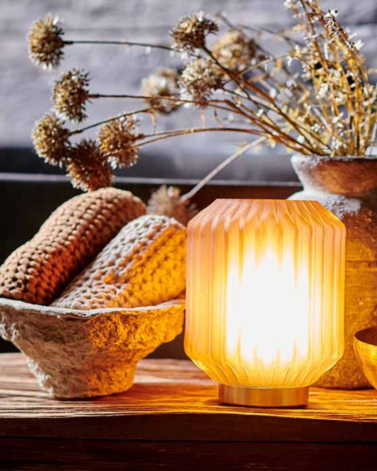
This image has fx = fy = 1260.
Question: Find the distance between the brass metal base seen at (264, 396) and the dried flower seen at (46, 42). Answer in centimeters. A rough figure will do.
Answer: Looks like 37 centimeters.

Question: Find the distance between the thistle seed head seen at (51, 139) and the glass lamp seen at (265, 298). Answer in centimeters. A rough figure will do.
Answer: Looks like 24 centimeters.

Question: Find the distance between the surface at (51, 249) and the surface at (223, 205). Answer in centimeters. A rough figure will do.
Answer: Looks like 16 centimeters.

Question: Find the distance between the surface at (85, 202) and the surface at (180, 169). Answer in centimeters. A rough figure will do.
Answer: Looks like 21 centimeters.

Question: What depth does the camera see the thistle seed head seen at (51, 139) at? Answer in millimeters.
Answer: Roughly 1097 millimeters from the viewpoint.

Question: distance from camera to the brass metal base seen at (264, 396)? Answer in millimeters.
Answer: 1008 millimeters.

